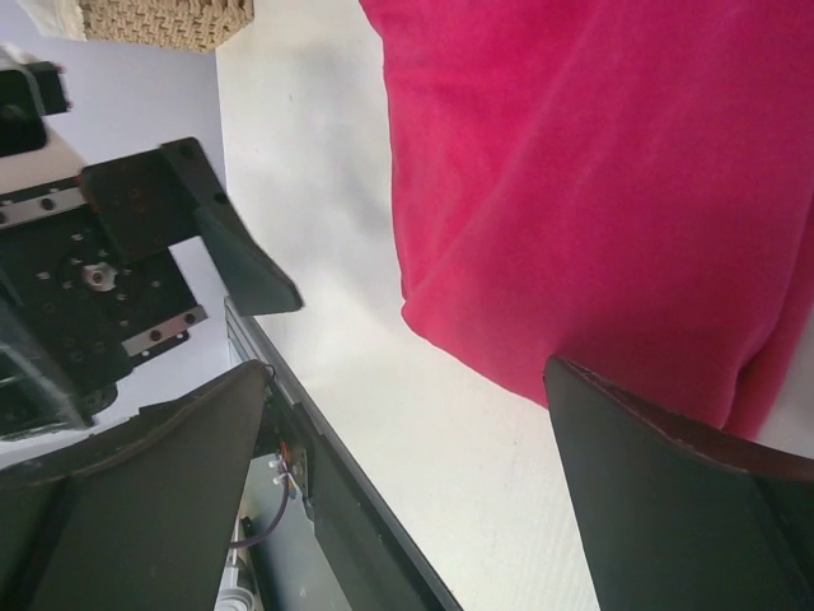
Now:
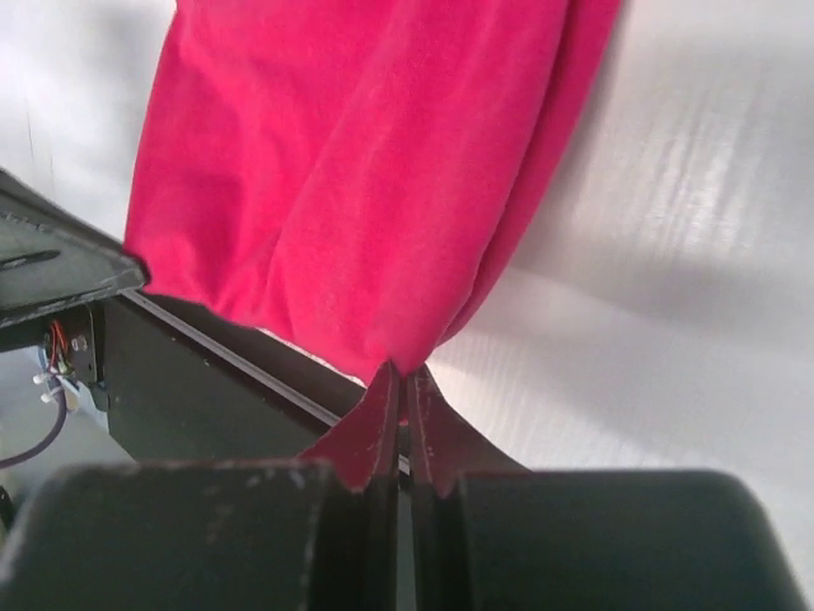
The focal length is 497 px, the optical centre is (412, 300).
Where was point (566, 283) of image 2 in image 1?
out of view
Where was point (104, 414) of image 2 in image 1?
[312, 522]
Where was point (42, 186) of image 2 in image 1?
[282, 343]
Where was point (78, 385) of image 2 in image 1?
[297, 488]
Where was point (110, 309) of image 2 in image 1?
[320, 456]
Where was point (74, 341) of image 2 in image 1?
[296, 463]
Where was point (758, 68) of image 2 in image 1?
out of view
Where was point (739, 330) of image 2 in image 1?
out of view
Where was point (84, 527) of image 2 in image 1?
on the gripper
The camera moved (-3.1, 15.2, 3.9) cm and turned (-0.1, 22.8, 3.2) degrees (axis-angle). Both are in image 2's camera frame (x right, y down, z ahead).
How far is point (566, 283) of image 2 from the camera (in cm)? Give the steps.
Match in image 1: out of view, so can't triangulate
Depth: about 17.2 cm
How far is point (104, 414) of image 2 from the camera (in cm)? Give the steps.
Match in image 1: (312, 522)
Lens distortion: small
Without the rotation = (312, 522) rotated by (0.1, -22.8, -3.2) degrees = (91, 573)
Shift in y = 573 - 414 = 159 px
Pixels from centre = 573 - 300 = 273 px
Depth = (focal length * move down - pixels from centre * move ahead) / shift = (497 * 15.2 - 273 * 3.9) / 159 = (7554.4 - 1064.7) / 159 = 6489.7 / 159 = 40.8 cm
